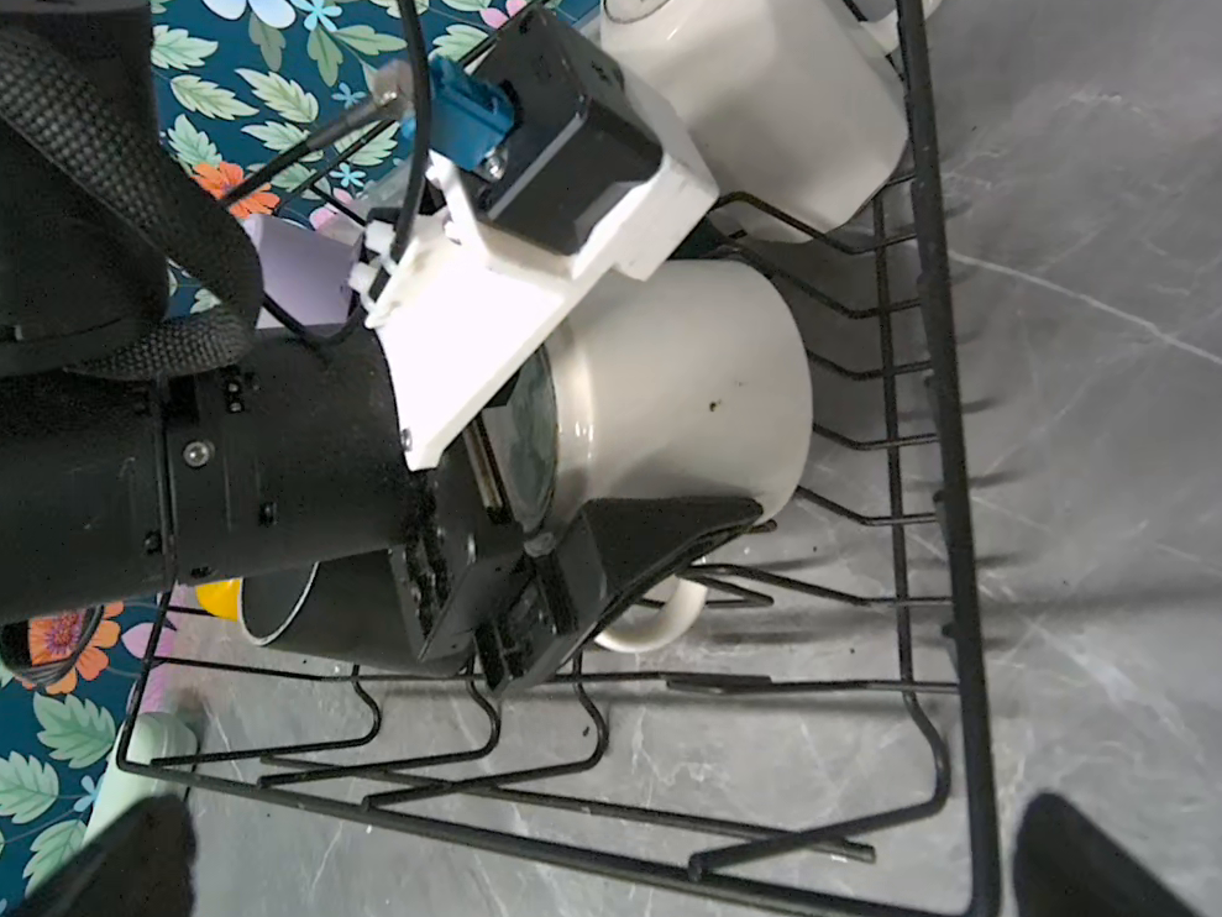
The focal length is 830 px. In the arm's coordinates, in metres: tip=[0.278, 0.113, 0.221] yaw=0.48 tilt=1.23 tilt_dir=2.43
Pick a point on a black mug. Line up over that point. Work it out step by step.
Black mug: pixel (299, 607)
Spot straight below the gripper: (1163, 899)
Error right in the image: about -0.253 m
Error up in the image: about 0.105 m
Image right, in the arm's axes = (cos(yaw), sin(yaw)) = (cos(0.48), sin(0.48)) = (0.887, 0.462)
Image up, in the arm's axes = (-sin(yaw), cos(yaw)) = (-0.462, 0.887)
Move = error right * image right + error up * image up = -0.253 * (0.887, 0.462) + 0.105 * (-0.462, 0.887) = (-0.273, -0.024) m
Target = tip + move = (0.278, 0.113) + (-0.273, -0.024) = (0.005, 0.089) m
Distance to move = sqrt((-0.273)^2 + (-0.024)^2) = 0.274 m
Lined up to begin with (within 0.02 m)? 0.274 >= 0.02, so no
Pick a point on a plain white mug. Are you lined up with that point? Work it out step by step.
Plain white mug: pixel (671, 402)
Spot straight below the gripper: (1163, 899)
Error right in the image: about -0.044 m
Error up in the image: about 0.105 m
Image right, in the arm's axes = (cos(yaw), sin(yaw)) = (cos(0.48), sin(0.48)) = (0.887, 0.462)
Image up, in the arm's axes = (-sin(yaw), cos(yaw)) = (-0.462, 0.887)
Move = error right * image right + error up * image up = -0.044 * (0.887, 0.462) + 0.105 * (-0.462, 0.887) = (-0.088, 0.073) m
Target = tip + move = (0.278, 0.113) + (-0.088, 0.073) = (0.190, 0.186) m
Distance to move = sqrt((-0.088)^2 + 0.073^2) = 0.114 m
Lined up (within 0.02 m)? 0.114 >= 0.02, so no
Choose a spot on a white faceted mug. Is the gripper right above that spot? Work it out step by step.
White faceted mug: pixel (749, 57)
Spot straight below the gripper: (1163, 899)
Error right in the image: about -0.014 m
Error up in the image: about 0.231 m
Image right, in the arm's axes = (cos(yaw), sin(yaw)) = (cos(0.48), sin(0.48)) = (0.887, 0.462)
Image up, in the arm's axes = (-sin(yaw), cos(yaw)) = (-0.462, 0.887)
Move = error right * image right + error up * image up = -0.014 * (0.887, 0.462) + 0.231 * (-0.462, 0.887) = (-0.119, 0.198) m
Target = tip + move = (0.278, 0.113) + (-0.119, 0.198) = (0.159, 0.311) m
Distance to move = sqrt((-0.119)^2 + 0.198^2) = 0.231 m
Lined up (within 0.02 m)? 0.231 >= 0.02, so no
